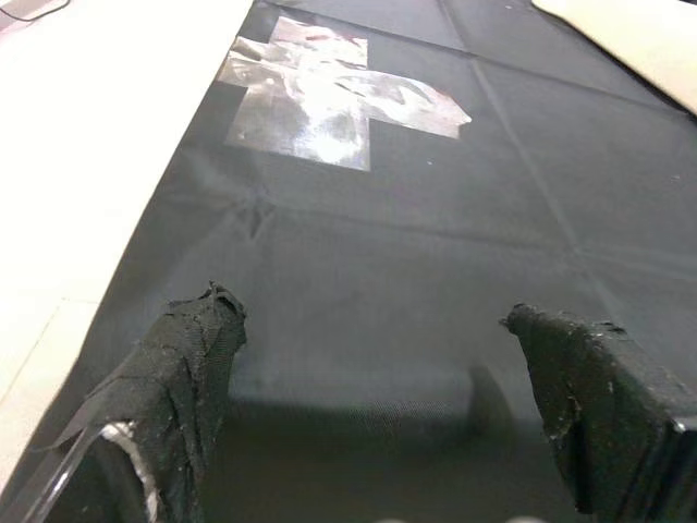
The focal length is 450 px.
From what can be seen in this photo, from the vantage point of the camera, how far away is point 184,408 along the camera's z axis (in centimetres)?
6.8

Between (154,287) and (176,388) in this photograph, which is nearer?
(176,388)

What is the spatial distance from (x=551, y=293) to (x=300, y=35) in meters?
0.214

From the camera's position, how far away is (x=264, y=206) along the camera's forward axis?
15.8 centimetres

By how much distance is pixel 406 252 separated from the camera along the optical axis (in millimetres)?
160

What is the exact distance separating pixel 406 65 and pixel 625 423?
26.1cm

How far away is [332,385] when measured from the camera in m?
0.117

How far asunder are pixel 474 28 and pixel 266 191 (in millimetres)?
304

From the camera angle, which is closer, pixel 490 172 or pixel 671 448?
pixel 671 448

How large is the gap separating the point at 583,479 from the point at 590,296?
0.110 meters

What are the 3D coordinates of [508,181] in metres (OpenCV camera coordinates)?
(0.075, -0.038, 0.214)

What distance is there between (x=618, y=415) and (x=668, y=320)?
132mm

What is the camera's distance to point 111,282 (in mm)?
126

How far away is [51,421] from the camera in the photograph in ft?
0.324

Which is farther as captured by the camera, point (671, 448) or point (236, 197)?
point (236, 197)

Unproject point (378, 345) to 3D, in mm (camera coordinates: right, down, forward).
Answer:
(8, 25, 128)

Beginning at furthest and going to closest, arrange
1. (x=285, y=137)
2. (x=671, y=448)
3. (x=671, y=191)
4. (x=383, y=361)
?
(x=671, y=191)
(x=285, y=137)
(x=383, y=361)
(x=671, y=448)

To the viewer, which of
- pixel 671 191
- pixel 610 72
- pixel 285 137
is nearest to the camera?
pixel 285 137

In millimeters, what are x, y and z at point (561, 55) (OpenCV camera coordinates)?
(183, -179, 385)

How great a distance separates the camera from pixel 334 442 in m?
0.109

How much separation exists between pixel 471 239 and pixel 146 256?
0.117 meters

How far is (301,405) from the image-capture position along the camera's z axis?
111mm

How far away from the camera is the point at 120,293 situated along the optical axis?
0.124 metres
